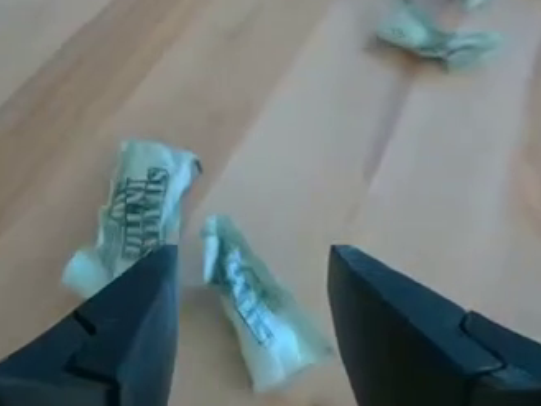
camera range to the spot at (134, 23): 20.5cm
closer to viewer the spot at (471, 265) vs the spot at (142, 0): the spot at (471, 265)
depth reading for the spot at (27, 46): 18.7cm
the spot at (81, 106) ↔ the spot at (134, 23) distance: 4.7cm
the spot at (273, 286) camera distance: 15.7cm
d(the spot at (198, 235), the spot at (27, 46)): 9.8cm
